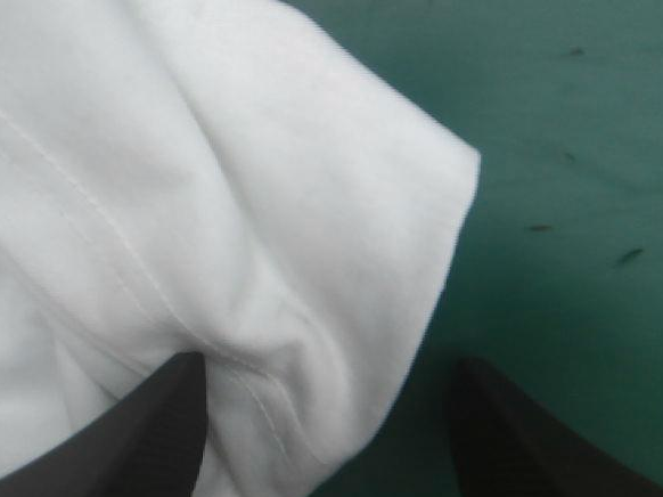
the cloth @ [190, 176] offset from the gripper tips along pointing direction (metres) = 0.007
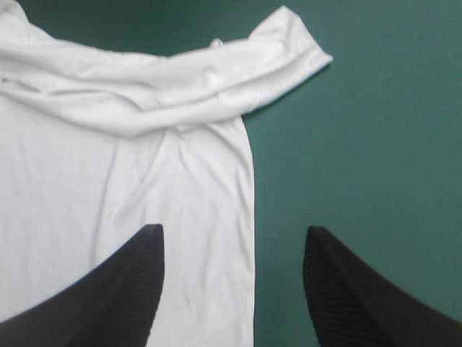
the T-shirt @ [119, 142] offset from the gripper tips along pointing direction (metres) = 0.328
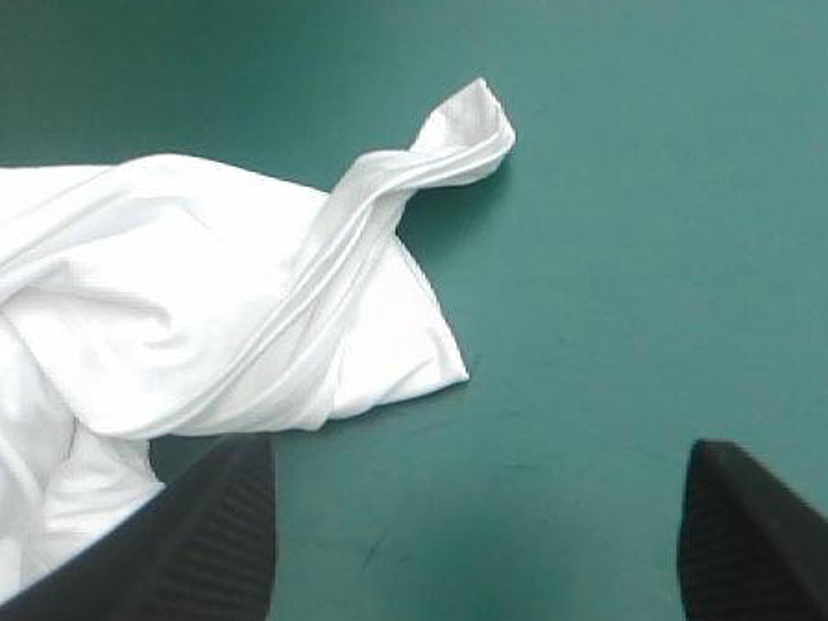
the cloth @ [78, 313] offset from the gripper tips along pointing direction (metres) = 0.221
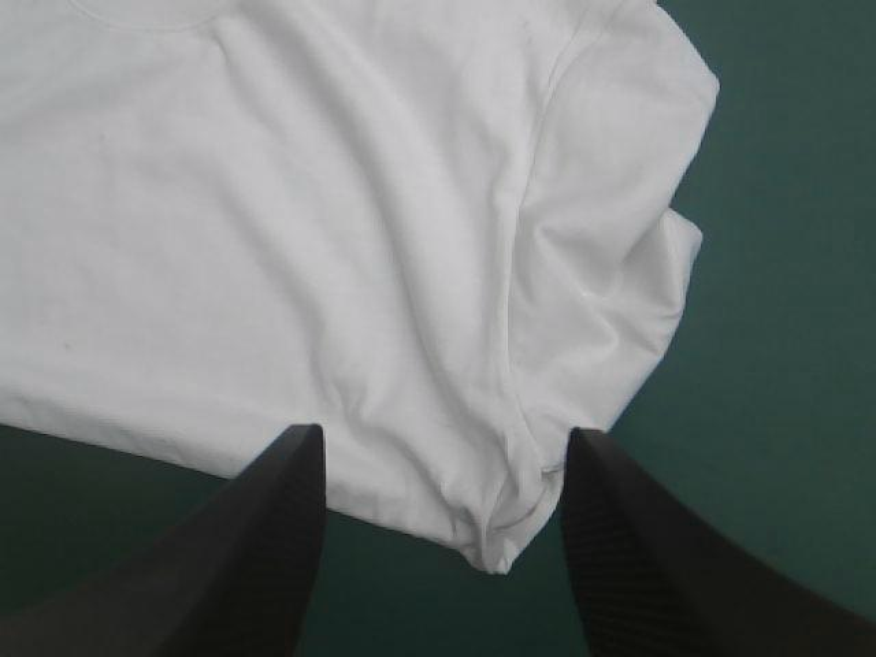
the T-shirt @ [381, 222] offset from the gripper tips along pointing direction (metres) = 0.218
